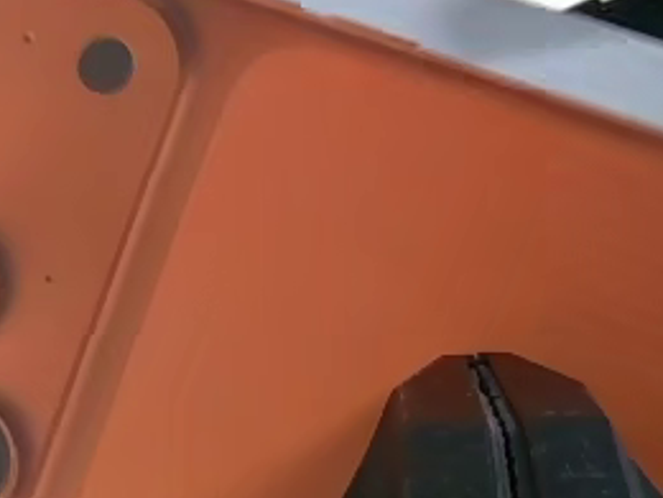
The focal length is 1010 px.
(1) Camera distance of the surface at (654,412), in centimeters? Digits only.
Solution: 10.2
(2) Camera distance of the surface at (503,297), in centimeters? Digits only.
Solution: 10.6
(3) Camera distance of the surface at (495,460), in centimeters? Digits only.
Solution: 7.0
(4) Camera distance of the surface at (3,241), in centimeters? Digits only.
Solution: 12.0
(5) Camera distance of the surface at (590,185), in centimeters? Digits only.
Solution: 10.7
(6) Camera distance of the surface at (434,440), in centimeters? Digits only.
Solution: 7.3
